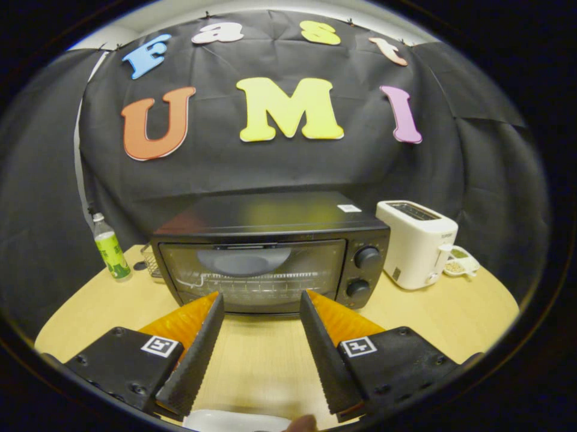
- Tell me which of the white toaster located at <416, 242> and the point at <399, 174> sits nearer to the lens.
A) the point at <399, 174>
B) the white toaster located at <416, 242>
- B) the white toaster located at <416, 242>
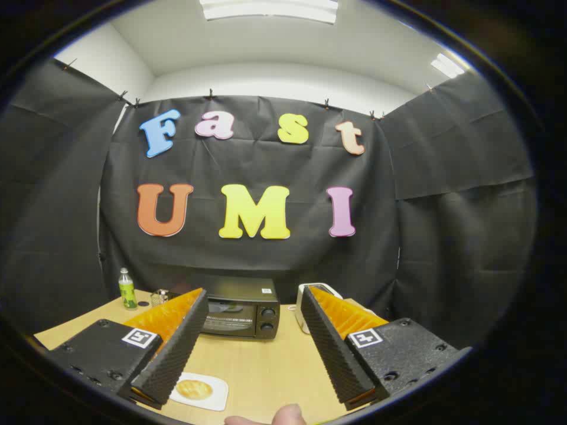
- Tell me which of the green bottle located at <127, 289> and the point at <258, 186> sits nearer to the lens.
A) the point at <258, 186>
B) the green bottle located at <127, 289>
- B) the green bottle located at <127, 289>
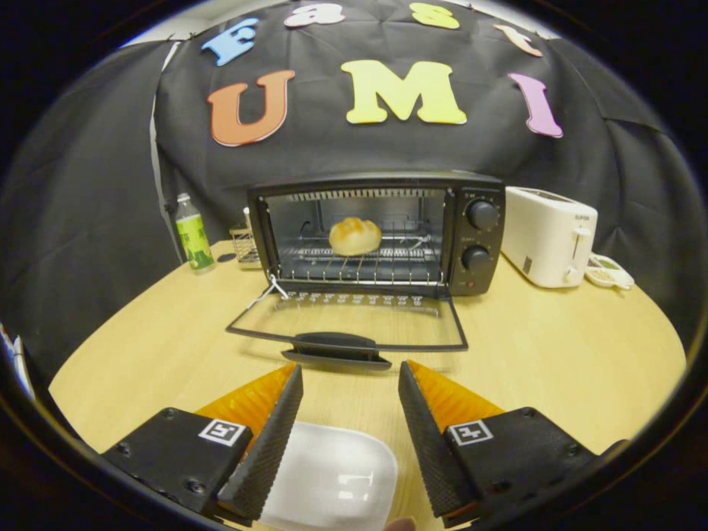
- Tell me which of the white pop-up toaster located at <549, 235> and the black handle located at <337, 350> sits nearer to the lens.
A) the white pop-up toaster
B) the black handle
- B) the black handle
